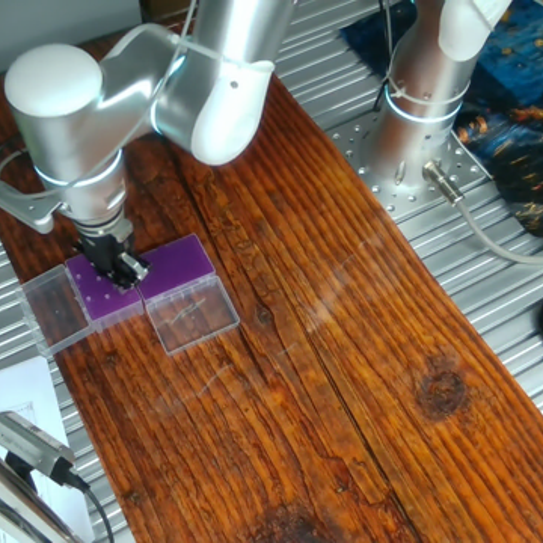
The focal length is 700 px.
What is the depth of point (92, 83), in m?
0.683
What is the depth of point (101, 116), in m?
0.716
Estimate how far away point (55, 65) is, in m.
0.655
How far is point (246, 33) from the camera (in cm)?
67.8
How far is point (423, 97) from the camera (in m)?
1.066
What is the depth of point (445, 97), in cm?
106.4
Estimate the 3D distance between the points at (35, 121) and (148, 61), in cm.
13.2
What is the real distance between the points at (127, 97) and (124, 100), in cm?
0.4
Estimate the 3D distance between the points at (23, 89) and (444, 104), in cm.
66.9
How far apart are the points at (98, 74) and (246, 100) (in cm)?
15.0
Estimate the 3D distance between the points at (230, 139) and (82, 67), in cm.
16.4
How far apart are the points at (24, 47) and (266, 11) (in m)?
0.233
